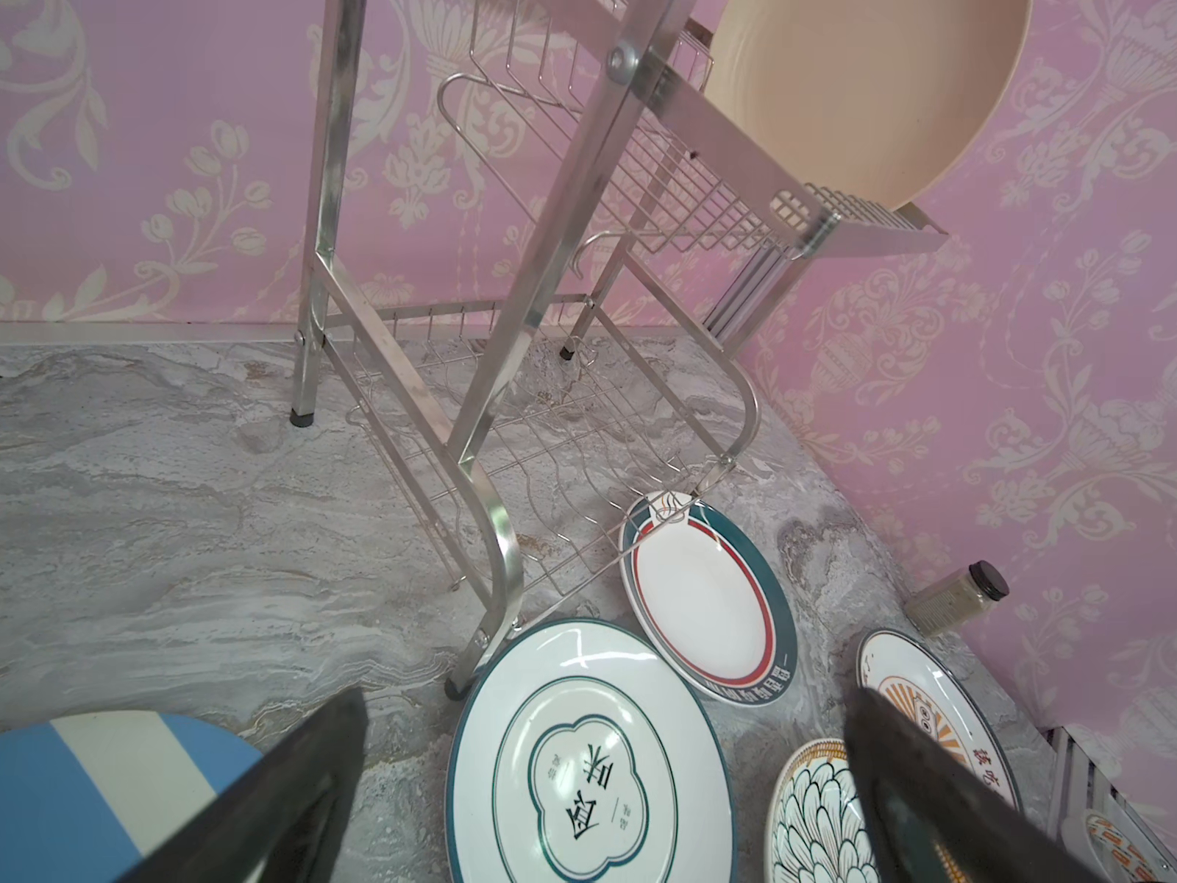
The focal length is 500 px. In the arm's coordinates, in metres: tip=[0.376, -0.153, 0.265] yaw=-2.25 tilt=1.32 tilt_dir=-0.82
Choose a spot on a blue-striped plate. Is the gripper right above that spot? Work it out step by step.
Blue-striped plate: at (57, 788)
Where the gripper would land: below the picture
Offset right in the picture ~ -0.139 m
Offset up in the picture ~ 0.030 m
Picture right, in the arm's axes = (cos(yaw), sin(yaw)) = (cos(-2.25), sin(-2.25)) = (-0.628, -0.778)
Picture up, in the arm's axes = (-sin(yaw), cos(yaw)) = (0.778, -0.628)
Move = offset right * picture right + offset up * picture up = -0.139 * (-0.628, -0.778) + 0.030 * (0.778, -0.628) = (0.111, 0.089) m
Goal = tip + move = (0.376, -0.153) + (0.111, 0.089) = (0.487, -0.064) m
Distance to move = sqrt(0.111**2 + 0.089**2) = 0.142 m
Lined up (within 0.02 m)? 0.142 >= 0.02, so no
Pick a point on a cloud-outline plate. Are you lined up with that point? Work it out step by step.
Cloud-outline plate: at (593, 764)
Where the gripper would land: below the picture
Offset right in the picture ~ 0.129 m
Offset up in the picture ~ 0.071 m
Picture right, in the arm's axes = (cos(yaw), sin(yaw)) = (cos(-2.25), sin(-2.25)) = (-0.628, -0.778)
Picture up, in the arm's axes = (-sin(yaw), cos(yaw)) = (0.778, -0.628)
Move = offset right * picture right + offset up * picture up = 0.129 * (-0.628, -0.778) + 0.071 * (0.778, -0.628) = (-0.026, -0.145) m
Goal = tip + move = (0.376, -0.153) + (-0.026, -0.145) = (0.350, -0.298) m
Distance to move = sqrt((-0.026)**2 + (-0.145)**2) = 0.147 m
Lined up (within 0.02 m)? 0.147 >= 0.02, so no
